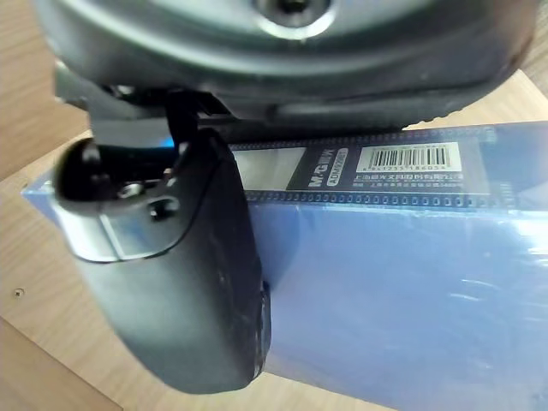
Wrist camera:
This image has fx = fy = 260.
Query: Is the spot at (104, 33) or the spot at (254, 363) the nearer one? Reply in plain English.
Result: The spot at (104, 33) is nearer the lens.
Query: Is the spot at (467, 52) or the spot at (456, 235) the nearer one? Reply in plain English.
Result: The spot at (467, 52) is nearer the lens.
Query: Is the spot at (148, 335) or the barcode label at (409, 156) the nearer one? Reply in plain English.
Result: The spot at (148, 335) is nearer the lens.
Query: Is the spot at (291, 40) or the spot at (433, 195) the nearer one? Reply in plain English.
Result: The spot at (291, 40) is nearer the lens.
